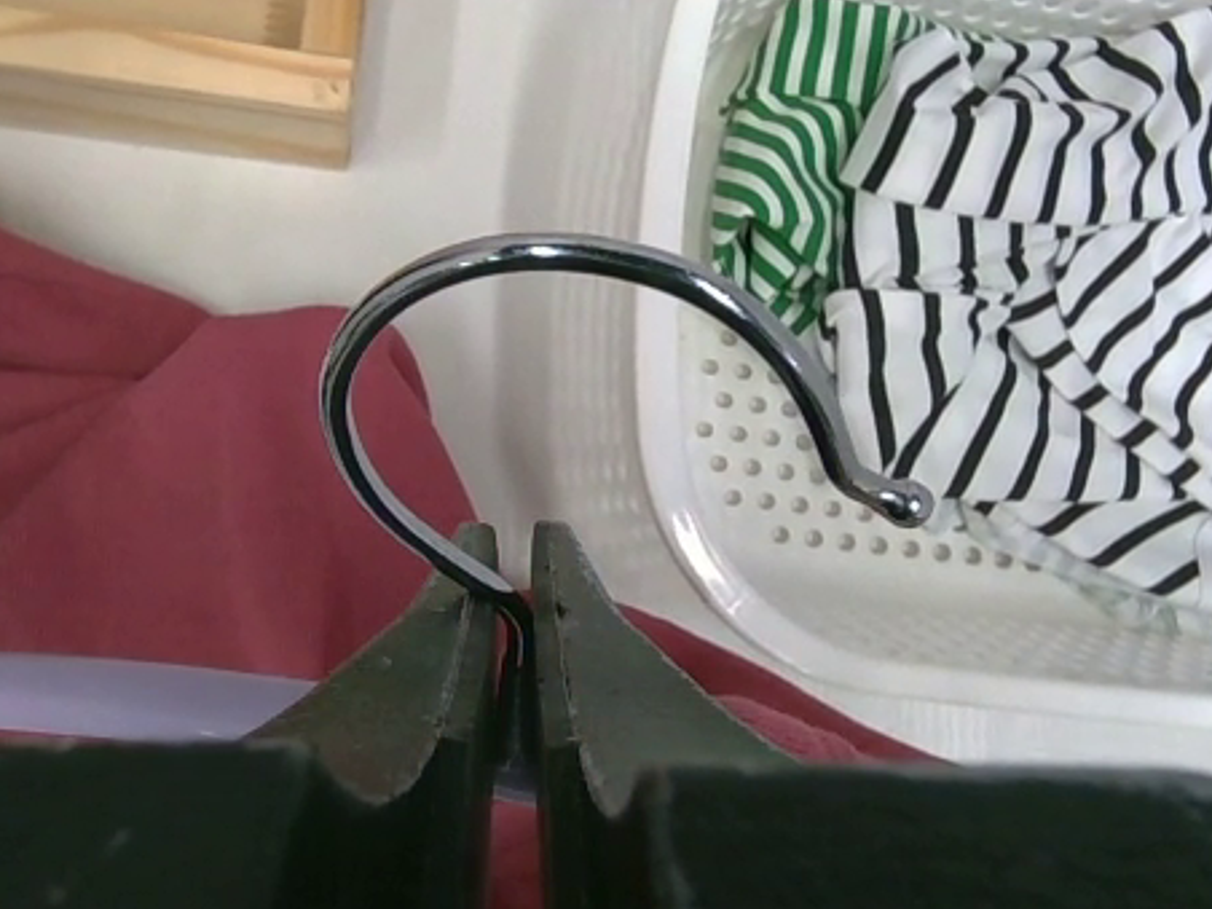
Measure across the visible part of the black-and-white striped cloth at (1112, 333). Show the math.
True size ≈ 19.1 cm
Edges: (1112, 41), (1112, 607)
Apparent size = 607 - 41 = 566 px
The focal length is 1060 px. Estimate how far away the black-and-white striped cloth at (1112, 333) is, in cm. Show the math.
Depth = focal length × true size / apparent size = 1060 × 19.1 / 566 = 35.8 cm
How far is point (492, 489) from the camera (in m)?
0.342
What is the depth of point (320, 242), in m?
0.340
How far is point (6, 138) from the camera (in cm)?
32.4
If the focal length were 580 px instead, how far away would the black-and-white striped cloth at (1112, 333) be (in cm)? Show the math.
Depth = focal length × true size / apparent size = 580 × 19.1 / 566 = 19.6 cm
